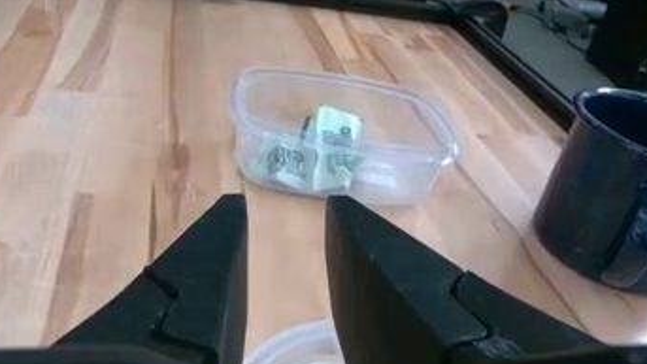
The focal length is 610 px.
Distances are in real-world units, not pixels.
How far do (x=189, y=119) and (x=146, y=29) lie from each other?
0.178m

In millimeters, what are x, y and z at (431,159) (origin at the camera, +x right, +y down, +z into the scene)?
(64, -15, 388)

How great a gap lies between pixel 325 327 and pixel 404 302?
160 millimetres

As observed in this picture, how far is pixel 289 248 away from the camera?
0.347 meters

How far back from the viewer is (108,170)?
1.200 ft

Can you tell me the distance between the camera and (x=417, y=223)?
39.9 cm

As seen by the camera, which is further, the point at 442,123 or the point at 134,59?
the point at 134,59

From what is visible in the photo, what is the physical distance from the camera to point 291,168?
0.378 metres

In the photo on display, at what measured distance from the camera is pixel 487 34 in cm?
73.5

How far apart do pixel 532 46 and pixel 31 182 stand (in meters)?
3.708

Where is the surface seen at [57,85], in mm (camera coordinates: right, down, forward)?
(-201, -72, 440)

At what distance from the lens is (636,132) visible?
411 millimetres

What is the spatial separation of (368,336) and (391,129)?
0.408 m

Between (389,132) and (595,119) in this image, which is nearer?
(595,119)

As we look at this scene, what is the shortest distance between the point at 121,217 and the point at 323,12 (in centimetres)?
47.0

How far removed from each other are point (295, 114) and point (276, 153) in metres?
0.118

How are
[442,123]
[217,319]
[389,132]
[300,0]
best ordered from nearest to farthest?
[217,319], [442,123], [389,132], [300,0]

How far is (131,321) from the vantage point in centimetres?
6.3

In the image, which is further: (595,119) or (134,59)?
(134,59)

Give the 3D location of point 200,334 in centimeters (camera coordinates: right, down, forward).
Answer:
(-1.2, 1.5, 6.2)

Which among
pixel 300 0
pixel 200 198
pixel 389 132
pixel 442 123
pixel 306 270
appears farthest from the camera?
pixel 300 0

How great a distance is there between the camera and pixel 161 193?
0.361 meters

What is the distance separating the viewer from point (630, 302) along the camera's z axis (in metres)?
0.382
